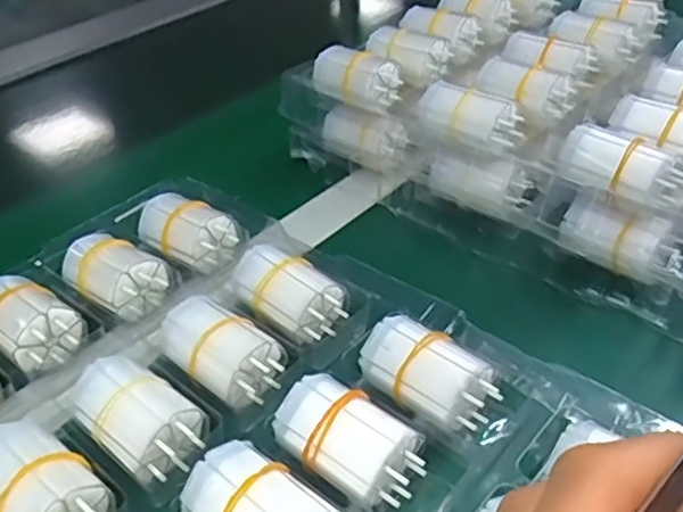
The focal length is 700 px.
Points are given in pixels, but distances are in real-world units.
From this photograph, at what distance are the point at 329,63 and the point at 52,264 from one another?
0.228m

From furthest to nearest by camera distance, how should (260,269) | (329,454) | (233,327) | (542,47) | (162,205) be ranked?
(542,47)
(162,205)
(260,269)
(233,327)
(329,454)

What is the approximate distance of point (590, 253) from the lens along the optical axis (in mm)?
408

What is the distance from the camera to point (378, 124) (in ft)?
1.617

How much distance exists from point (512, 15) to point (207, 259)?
329 mm

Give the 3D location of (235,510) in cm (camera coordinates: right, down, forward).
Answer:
(-4.1, 9.8, 27.1)

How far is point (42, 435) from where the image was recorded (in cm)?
31.6

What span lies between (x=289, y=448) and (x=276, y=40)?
139.0 cm

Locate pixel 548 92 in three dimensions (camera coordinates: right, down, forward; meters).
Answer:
(0.131, -0.104, 0.447)

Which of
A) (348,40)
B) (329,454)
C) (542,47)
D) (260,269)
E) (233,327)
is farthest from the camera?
(348,40)

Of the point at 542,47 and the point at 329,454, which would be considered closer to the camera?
the point at 329,454

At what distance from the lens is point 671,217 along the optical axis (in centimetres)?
37.6

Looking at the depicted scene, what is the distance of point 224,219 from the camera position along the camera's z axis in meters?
0.421

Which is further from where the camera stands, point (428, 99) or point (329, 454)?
point (428, 99)

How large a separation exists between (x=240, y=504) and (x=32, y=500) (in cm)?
8.3

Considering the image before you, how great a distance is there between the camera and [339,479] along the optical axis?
294 mm

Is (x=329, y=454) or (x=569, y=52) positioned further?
(x=569, y=52)

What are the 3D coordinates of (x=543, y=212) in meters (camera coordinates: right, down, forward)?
(0.120, -0.026, 0.417)

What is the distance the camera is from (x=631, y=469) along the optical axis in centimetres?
13.3

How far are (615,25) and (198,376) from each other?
0.380 m

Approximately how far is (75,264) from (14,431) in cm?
12.2

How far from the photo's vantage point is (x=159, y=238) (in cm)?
43.0

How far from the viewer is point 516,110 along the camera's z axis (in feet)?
1.415
